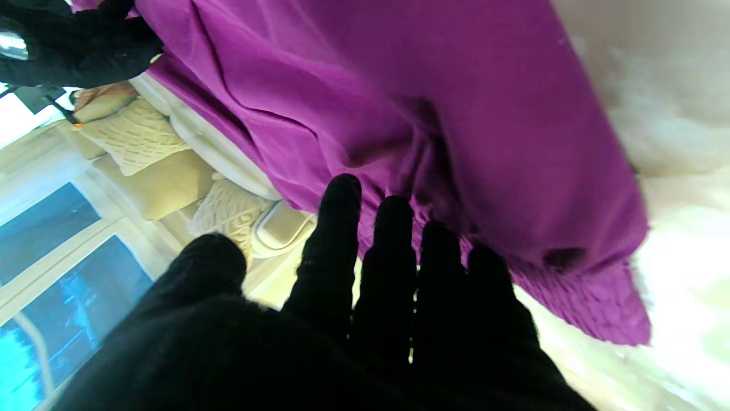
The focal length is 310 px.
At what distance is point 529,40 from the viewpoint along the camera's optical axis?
0.224 ft

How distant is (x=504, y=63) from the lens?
75 mm

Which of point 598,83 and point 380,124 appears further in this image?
point 380,124

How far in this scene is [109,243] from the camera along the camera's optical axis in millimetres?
655

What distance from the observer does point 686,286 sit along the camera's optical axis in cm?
9.3

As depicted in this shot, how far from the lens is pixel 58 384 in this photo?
498 mm

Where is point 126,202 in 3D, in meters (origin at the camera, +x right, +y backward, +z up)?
(-0.563, -0.720, -0.003)

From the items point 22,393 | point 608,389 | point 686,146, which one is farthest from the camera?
point 22,393

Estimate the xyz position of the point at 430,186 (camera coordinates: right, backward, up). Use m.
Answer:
(0.024, -0.118, 0.006)

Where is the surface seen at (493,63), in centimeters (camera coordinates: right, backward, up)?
(3.1, -7.6, 3.4)

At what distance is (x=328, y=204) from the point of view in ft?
0.360

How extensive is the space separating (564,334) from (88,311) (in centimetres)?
75.2

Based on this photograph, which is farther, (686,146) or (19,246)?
(19,246)

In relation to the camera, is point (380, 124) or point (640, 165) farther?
point (380, 124)

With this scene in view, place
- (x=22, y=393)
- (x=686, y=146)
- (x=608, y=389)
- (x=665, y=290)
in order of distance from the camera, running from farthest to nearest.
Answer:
(x=22, y=393) → (x=608, y=389) → (x=665, y=290) → (x=686, y=146)

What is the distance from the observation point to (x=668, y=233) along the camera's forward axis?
0.083m

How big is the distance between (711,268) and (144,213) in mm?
865

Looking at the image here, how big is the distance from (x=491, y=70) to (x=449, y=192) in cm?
4.6

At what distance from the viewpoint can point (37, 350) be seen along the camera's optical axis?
0.529 m

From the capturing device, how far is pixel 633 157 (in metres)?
0.075

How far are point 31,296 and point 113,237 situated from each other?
165 millimetres

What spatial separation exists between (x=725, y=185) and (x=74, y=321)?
2.682 ft

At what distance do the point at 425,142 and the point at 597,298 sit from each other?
0.081 m
